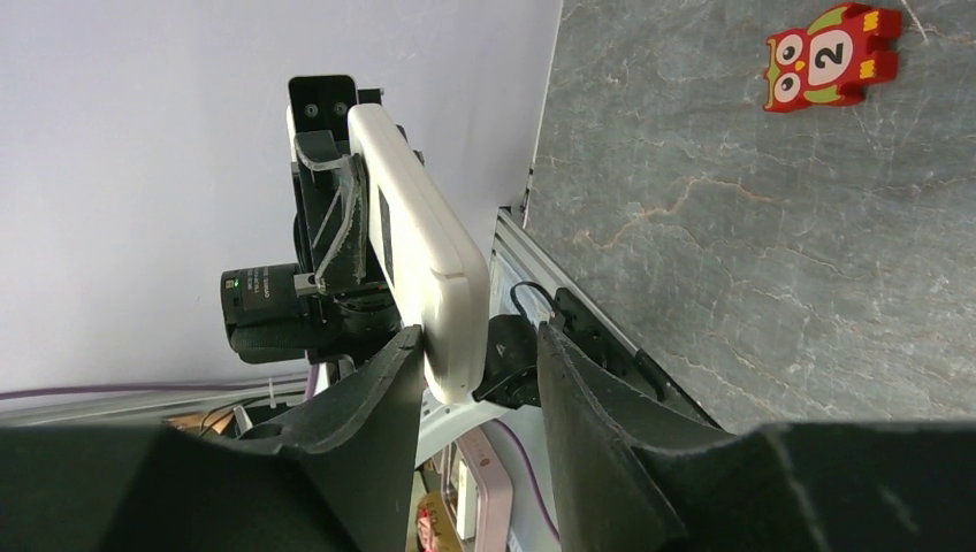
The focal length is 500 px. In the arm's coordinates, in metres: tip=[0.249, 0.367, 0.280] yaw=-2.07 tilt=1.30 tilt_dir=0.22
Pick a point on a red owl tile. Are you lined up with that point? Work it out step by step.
Red owl tile: at (831, 58)
Going straight down, the gripper lands at: (968, 293)
Offset right in the picture ≈ -0.059 m
Offset up in the picture ≈ 0.134 m
Picture right, in the arm's axes = (cos(yaw), sin(yaw)) = (cos(-2.07), sin(-2.07)) = (-0.479, -0.878)
Picture up, in the arm's axes = (-sin(yaw), cos(yaw)) = (0.878, -0.479)
Move = offset right * picture right + offset up * picture up = -0.059 * (-0.479, -0.878) + 0.134 * (0.878, -0.479) = (0.146, -0.012) m
New position = tip + move = (0.249, 0.367) + (0.146, -0.012) = (0.395, 0.355) m
Length of the move = sqrt(0.146^2 + (-0.012)^2) = 0.146 m
Lined up (within 0.02 m)? 0.146 >= 0.02, so no
